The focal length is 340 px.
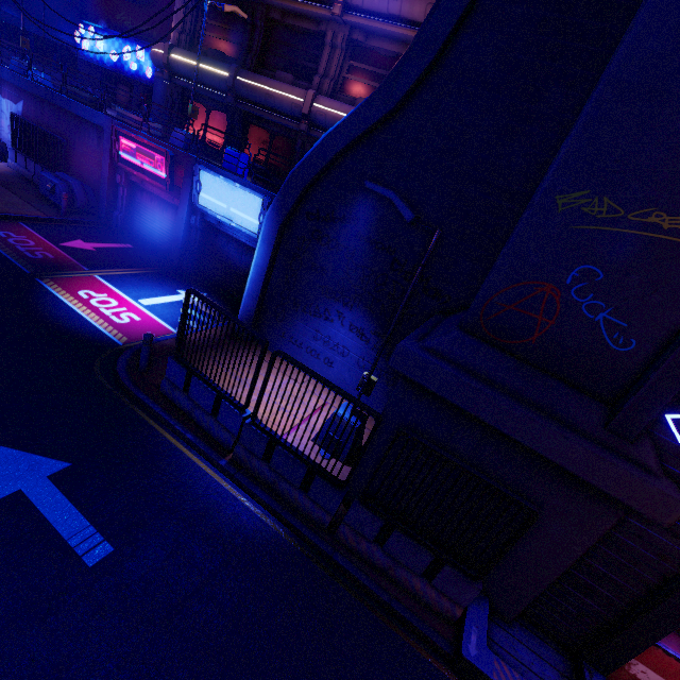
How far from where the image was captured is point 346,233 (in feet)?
31.7

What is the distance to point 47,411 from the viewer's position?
698cm

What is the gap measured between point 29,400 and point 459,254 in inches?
398

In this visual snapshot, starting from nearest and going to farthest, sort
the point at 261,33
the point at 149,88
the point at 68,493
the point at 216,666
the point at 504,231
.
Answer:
the point at 216,666 → the point at 68,493 → the point at 504,231 → the point at 261,33 → the point at 149,88

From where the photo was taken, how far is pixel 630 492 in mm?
4754

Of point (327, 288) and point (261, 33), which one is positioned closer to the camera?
point (327, 288)

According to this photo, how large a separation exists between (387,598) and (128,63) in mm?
43328

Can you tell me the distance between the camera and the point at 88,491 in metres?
5.94

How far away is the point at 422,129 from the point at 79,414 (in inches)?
397

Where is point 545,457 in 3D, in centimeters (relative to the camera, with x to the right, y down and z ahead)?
(312, 178, 516)

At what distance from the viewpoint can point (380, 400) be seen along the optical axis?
34.0 ft

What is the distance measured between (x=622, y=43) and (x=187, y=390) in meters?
9.44

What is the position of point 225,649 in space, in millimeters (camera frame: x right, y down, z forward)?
(-1605, 4352, 4777)

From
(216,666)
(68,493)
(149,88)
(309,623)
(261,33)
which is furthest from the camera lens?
(149,88)

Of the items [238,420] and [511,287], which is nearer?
[511,287]

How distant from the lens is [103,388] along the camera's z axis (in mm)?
8039

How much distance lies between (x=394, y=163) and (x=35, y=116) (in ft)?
69.2

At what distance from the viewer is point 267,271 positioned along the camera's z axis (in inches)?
427

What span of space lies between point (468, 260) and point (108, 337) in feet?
32.9

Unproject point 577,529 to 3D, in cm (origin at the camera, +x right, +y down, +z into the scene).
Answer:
(381, 304, 545)

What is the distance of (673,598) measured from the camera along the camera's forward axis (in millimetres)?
5203

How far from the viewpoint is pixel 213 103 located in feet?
65.5

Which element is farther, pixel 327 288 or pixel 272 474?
pixel 327 288
